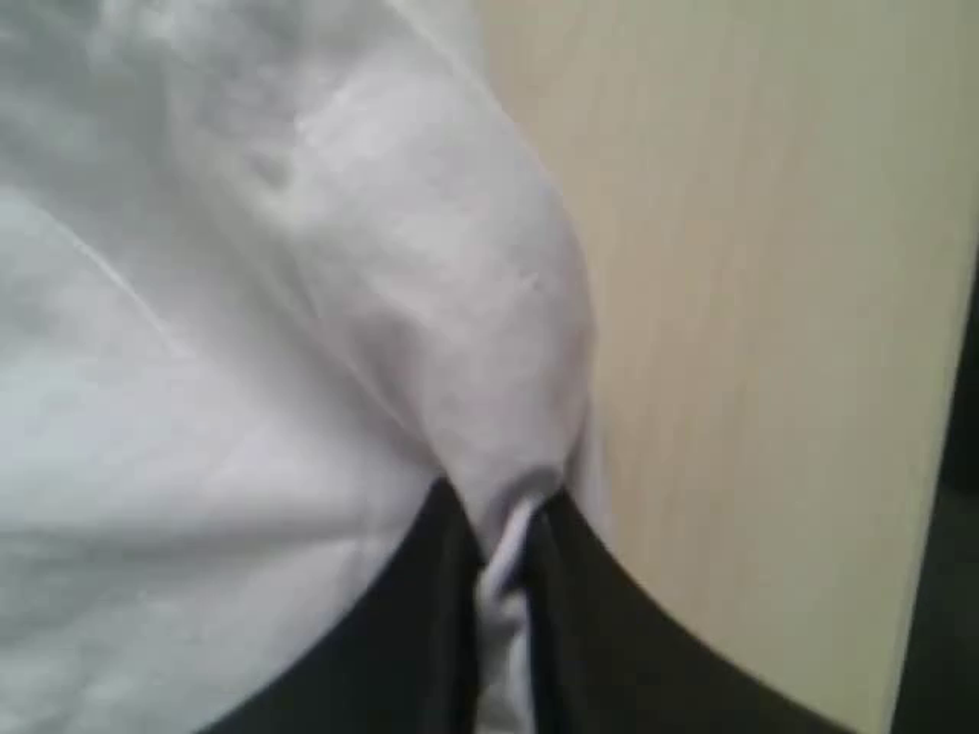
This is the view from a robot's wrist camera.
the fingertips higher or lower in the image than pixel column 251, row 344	lower
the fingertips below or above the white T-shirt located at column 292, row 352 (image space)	below
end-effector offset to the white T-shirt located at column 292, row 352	1.4 inches to the left, 0.9 inches up, 0.8 inches forward
